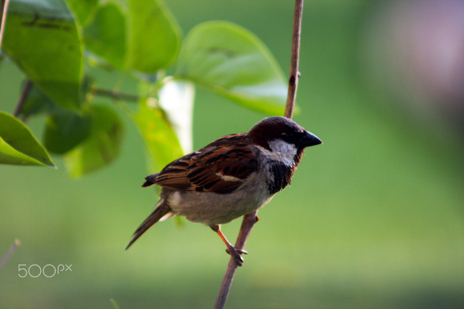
the green leaf at 233,66 how wide
A. 1.2 inches
B. 1.7 inches
C. 2.5 inches
Answer:
B.
what depth is the green leaf at 233,66 at
A. 15.9 inches
B. 26.3 inches
Answer:
A.
